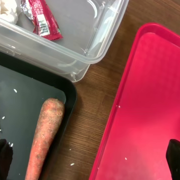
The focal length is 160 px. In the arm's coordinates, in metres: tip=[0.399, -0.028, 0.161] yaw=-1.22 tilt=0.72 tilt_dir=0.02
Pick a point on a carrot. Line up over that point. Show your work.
Carrot: pixel (45, 135)
Spot straight below the gripper: (59, 134)
Gap right in the picture ≈ -0.021 m
Gap up in the picture ≈ -0.001 m
Picture right, in the arm's axes = (cos(yaw), sin(yaw)) = (cos(-1.22), sin(-1.22)) = (0.344, -0.939)
Picture up, in the arm's axes = (-sin(yaw), cos(yaw)) = (0.939, 0.344)
Move = gap right · picture right + gap up · picture up = -0.021 · (0.344, -0.939) + (-0.001) · (0.939, 0.344) = (-0.008, 0.019) m
Goal = tip + move = (0.399, -0.028) + (-0.008, 0.019) = (0.391, -0.009) m
Distance to move = √((-0.008)² + 0.019²) = 0.021 m
Already lined up (within 0.02 m)? 0.021 ≥ 0.02, so no
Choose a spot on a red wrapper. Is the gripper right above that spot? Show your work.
Red wrapper: pixel (41, 20)
Spot straight below the gripper: (59, 134)
Gap right in the picture ≈ -0.037 m
Gap up in the picture ≈ 0.183 m
Picture right, in the arm's axes = (cos(yaw), sin(yaw)) = (cos(-1.22), sin(-1.22)) = (0.344, -0.939)
Picture up, in the arm's axes = (-sin(yaw), cos(yaw)) = (0.939, 0.344)
Move = gap right · picture right + gap up · picture up = -0.037 · (0.344, -0.939) + 0.183 · (0.939, 0.344) = (0.159, 0.098) m
Goal = tip + move = (0.399, -0.028) + (0.159, 0.098) = (0.558, 0.070) m
Distance to move = √(0.159² + 0.098²) = 0.187 m
Lined up (within 0.02 m)? 0.187 ≥ 0.02, so no
